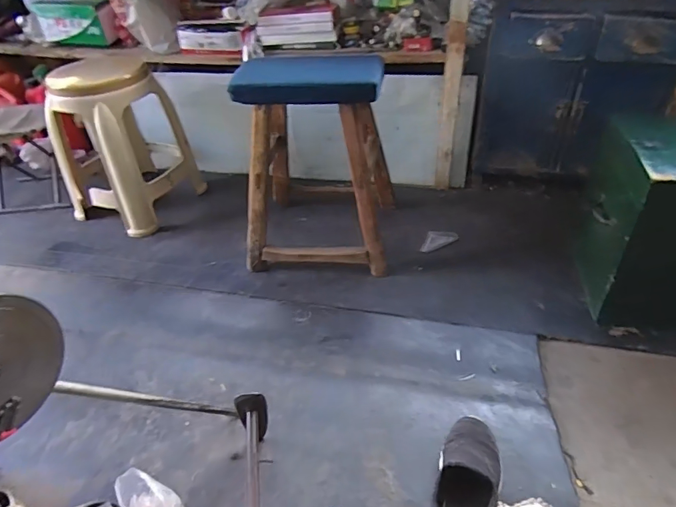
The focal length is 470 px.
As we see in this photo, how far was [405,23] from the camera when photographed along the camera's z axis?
1223 mm

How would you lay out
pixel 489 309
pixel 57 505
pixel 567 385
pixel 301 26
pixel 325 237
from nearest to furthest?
pixel 57 505
pixel 567 385
pixel 489 309
pixel 301 26
pixel 325 237

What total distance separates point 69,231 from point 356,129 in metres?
0.877

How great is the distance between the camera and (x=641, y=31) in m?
1.004

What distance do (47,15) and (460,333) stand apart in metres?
1.413

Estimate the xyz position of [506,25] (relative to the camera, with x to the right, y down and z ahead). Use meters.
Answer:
(0.399, -0.541, 1.107)

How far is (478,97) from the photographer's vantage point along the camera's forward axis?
125.4 cm

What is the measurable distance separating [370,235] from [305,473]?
0.541m

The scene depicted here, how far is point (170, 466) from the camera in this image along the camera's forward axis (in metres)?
0.808

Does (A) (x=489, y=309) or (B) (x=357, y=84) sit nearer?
(B) (x=357, y=84)

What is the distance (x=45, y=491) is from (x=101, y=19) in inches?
46.18

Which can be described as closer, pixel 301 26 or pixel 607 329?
pixel 607 329

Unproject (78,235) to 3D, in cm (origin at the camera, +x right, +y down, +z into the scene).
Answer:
(-72.9, -5.1, 131.1)

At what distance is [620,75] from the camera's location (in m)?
1.088

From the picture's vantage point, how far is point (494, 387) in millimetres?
933

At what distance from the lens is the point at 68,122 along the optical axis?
143.1 centimetres

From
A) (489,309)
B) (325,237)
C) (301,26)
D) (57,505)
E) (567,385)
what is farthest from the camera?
(325,237)

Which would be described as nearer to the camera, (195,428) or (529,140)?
(195,428)

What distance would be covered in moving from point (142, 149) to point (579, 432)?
136.0 centimetres

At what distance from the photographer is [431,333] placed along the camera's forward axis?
40.59 inches

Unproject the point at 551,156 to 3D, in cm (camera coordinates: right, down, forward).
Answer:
(59.0, -26.9, 129.5)

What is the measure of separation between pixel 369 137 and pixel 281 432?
2.344 feet

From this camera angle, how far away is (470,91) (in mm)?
1252
